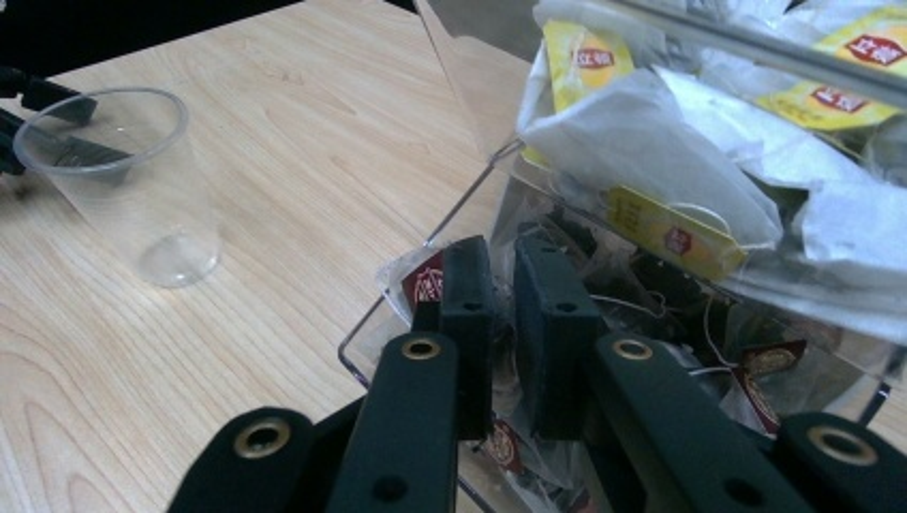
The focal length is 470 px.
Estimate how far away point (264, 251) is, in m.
0.291
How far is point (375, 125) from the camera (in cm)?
39.0
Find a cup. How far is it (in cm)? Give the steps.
Location: (105, 142)
Edge pixels: (93, 222), (186, 125)
Apparent span = √((186 - 93)² + (222 - 125)²) = 134 px
Real span ≈ 6.5 cm
Distance from the camera = focal length × real span / apparent span = 470 × 6.5 / 134 = 22.8 cm
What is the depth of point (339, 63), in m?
0.460
